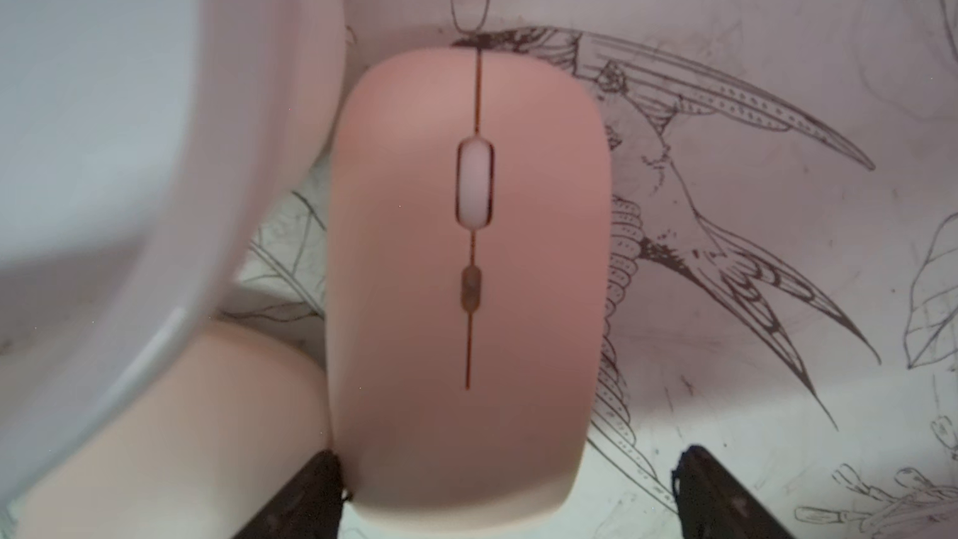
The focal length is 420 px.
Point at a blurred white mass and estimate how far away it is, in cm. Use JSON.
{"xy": [46, 124], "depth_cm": 6.0}
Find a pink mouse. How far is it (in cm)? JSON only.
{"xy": [467, 281], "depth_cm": 8.5}
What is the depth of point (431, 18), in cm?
8.9
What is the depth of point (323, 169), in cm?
9.5
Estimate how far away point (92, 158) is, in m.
0.064
